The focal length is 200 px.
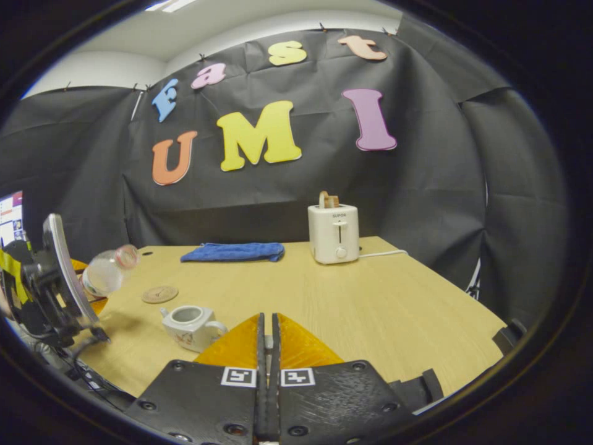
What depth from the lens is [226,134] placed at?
2.562 feet

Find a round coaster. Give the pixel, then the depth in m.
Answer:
(159,294), 0.334 m

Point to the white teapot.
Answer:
(188, 325)

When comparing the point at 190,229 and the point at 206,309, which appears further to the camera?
the point at 190,229

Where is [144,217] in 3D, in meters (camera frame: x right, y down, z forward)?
(-0.866, -0.041, 0.885)

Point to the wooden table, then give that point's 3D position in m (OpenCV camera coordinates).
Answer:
(368, 309), at (0.121, 0.155, 0.273)

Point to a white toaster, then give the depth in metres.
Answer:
(332,234), 0.495 metres

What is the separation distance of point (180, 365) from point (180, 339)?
15.8 centimetres

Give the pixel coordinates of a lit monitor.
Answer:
[4,216]

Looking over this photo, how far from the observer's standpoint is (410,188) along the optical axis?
62.7 centimetres

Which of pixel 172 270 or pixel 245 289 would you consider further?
pixel 172 270

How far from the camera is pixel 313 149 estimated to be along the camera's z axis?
27.23 inches

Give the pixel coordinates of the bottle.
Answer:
(109,272)

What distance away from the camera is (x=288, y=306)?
1.019 feet

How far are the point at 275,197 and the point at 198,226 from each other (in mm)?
398

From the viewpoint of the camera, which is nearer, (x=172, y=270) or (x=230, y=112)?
(x=172, y=270)

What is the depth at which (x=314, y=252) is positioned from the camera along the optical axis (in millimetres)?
545

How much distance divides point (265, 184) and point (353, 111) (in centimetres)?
48.2

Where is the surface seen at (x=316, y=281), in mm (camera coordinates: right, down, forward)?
(47, 145, 413)

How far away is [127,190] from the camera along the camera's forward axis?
887 mm

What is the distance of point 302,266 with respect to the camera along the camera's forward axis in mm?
517

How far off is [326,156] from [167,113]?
3.407ft

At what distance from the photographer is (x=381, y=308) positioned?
10.58 inches
